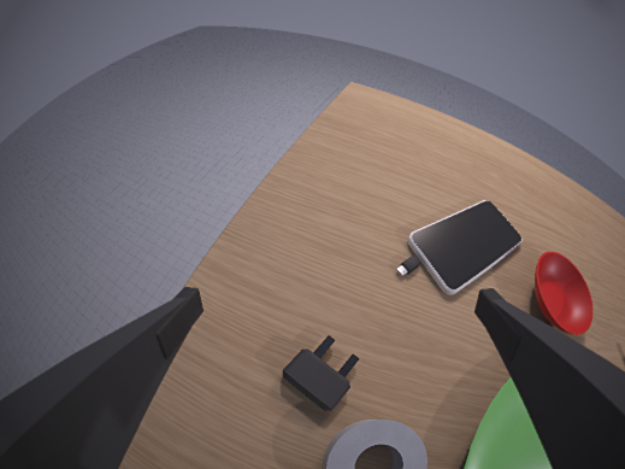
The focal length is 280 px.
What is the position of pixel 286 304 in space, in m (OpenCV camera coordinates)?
(-0.021, 0.054, 0.211)

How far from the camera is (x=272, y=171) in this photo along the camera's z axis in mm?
299

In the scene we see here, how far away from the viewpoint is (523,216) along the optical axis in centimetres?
30.1

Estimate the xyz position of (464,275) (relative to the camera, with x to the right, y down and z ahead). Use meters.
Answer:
(0.140, 0.039, 0.229)

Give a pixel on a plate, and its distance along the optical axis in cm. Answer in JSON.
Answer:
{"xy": [507, 463], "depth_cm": 12.7}

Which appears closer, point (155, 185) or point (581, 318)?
point (581, 318)

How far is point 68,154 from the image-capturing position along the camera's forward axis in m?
1.592

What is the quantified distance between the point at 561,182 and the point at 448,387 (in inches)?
18.99

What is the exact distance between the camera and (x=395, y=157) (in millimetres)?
338

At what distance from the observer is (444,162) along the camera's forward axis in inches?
13.66

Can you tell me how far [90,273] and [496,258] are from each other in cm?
156.3

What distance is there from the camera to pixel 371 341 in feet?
0.647

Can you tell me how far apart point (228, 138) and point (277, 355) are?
6.010 feet

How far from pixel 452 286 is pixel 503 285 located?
7.4 cm

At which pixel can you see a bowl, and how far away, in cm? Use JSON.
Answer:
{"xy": [562, 293], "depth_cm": 22.6}

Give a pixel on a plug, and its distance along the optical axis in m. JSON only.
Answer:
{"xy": [319, 376], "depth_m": 0.167}

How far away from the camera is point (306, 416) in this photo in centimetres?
16.1

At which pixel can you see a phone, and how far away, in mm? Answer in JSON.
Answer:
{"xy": [464, 245], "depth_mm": 250}

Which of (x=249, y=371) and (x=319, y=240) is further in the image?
(x=319, y=240)

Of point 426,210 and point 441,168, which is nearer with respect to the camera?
point 426,210

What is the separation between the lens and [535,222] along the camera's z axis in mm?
297
